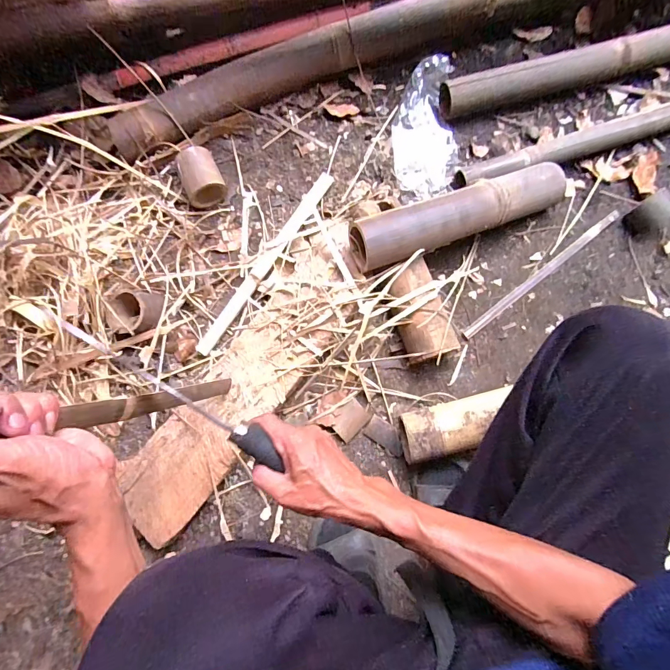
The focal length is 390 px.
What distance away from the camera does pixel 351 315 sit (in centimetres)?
63.5

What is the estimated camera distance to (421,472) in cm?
63.3

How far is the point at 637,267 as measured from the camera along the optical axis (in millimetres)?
734

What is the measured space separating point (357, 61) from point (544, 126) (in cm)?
39.2

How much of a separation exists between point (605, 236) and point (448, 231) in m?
0.336

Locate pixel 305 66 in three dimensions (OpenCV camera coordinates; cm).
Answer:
(-5.5, -50.5, 73.8)

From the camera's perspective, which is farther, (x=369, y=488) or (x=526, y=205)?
(x=526, y=205)

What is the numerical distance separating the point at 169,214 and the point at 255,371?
1.128 feet

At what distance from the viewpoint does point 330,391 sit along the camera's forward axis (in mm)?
655

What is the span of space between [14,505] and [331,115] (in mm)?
771

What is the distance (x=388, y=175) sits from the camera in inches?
28.92

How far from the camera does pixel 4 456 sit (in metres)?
0.236

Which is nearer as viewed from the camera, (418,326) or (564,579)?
(564,579)

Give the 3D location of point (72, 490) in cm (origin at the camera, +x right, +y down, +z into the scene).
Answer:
(-17.4, 10.3, 25.9)

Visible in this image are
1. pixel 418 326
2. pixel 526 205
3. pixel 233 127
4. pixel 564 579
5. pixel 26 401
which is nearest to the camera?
pixel 26 401

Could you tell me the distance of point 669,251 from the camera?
744 millimetres

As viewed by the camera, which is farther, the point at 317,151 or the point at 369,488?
the point at 317,151

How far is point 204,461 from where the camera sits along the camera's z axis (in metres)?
0.598

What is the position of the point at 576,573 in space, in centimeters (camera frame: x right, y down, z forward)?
(19.1, 18.8, 31.0)

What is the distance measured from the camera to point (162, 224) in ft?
2.321

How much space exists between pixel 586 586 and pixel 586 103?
0.894 meters

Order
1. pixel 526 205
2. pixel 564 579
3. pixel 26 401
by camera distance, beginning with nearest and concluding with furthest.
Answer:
pixel 26 401 < pixel 564 579 < pixel 526 205
